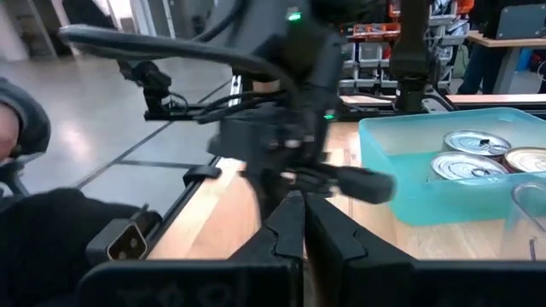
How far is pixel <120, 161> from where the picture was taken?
approx. 2286 millimetres
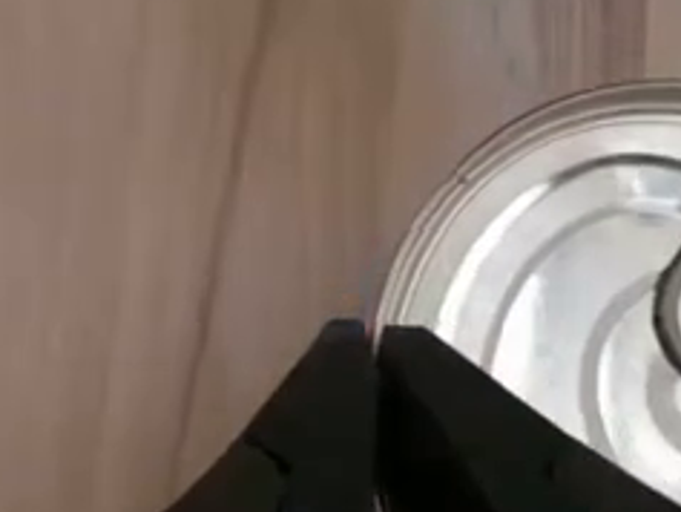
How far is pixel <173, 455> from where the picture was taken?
approx. 105 millimetres
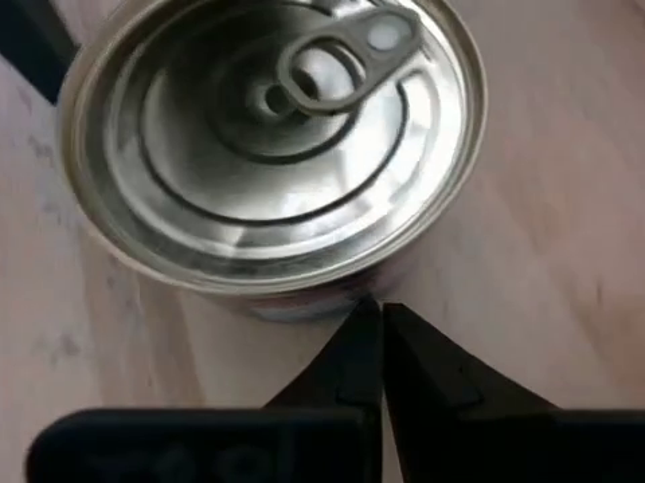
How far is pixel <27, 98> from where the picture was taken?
approx. 153 millimetres
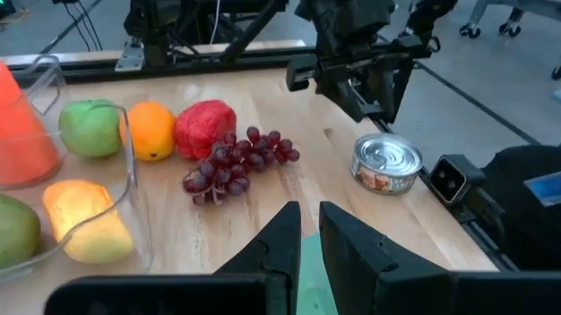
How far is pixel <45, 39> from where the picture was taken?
approx. 3110 millimetres
